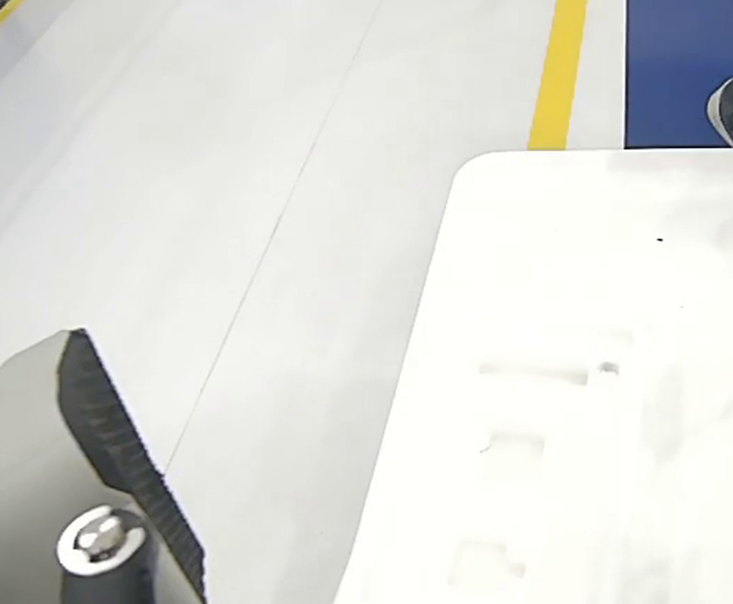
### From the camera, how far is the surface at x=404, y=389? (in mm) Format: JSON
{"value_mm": 581}

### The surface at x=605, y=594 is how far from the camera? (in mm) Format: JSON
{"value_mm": 420}

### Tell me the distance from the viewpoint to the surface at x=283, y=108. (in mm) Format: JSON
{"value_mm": 2100}

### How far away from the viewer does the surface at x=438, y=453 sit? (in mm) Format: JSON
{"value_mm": 535}

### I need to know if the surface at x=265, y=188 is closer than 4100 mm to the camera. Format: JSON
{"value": true}

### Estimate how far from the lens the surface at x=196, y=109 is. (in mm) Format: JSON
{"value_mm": 2221}

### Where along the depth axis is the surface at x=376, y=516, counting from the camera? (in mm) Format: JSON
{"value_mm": 508}

